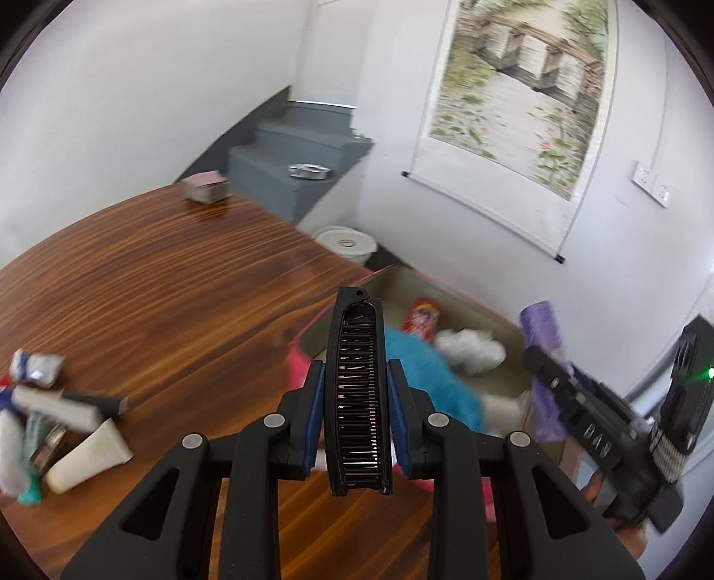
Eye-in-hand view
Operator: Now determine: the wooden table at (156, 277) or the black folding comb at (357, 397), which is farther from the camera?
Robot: I think the wooden table.
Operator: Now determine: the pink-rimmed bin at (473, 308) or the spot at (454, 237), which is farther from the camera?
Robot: I think the spot at (454, 237).
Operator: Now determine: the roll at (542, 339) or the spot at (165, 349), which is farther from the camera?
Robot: I think the spot at (165, 349).
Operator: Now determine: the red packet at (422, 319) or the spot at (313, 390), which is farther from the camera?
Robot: I think the red packet at (422, 319).
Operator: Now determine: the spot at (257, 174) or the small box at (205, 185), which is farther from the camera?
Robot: I think the spot at (257, 174).
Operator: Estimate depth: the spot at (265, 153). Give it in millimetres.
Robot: About 1528 millimetres.
